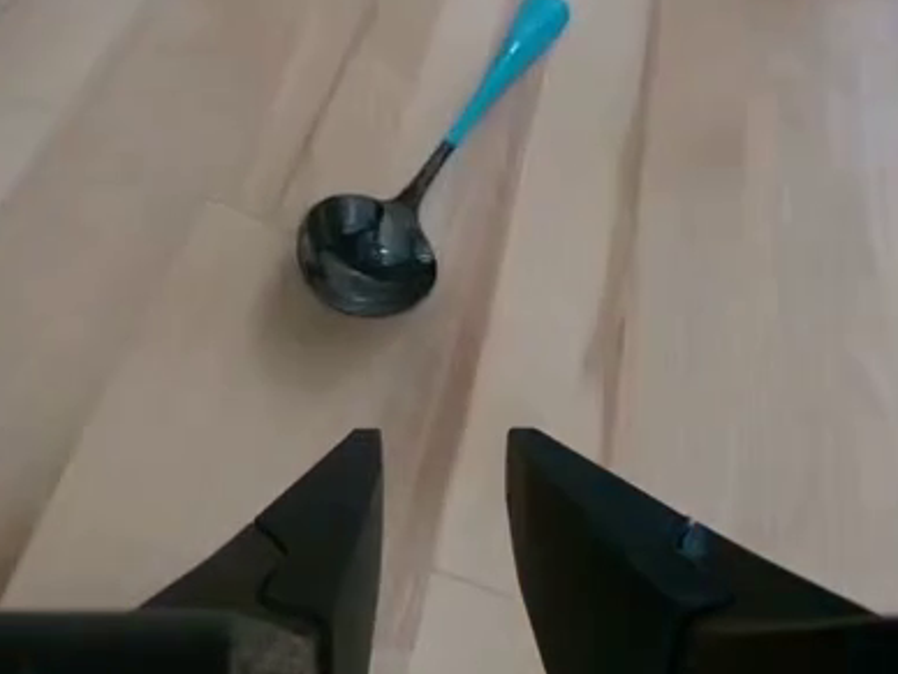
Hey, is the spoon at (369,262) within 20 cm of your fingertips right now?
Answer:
yes
